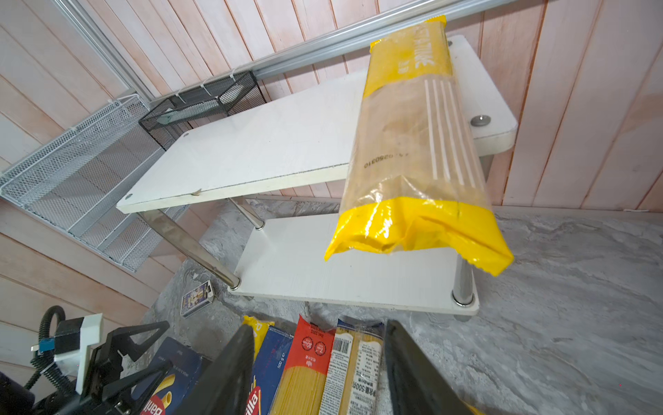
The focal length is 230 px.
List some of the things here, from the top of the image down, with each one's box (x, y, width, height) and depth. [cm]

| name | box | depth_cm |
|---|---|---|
| yellow noodle package | [325, 17, 188, 259] | 11.8 |
| white wire basket | [0, 95, 164, 176] | 61.0 |
| dark blue pasta box | [245, 326, 49, 89] | 42.3 |

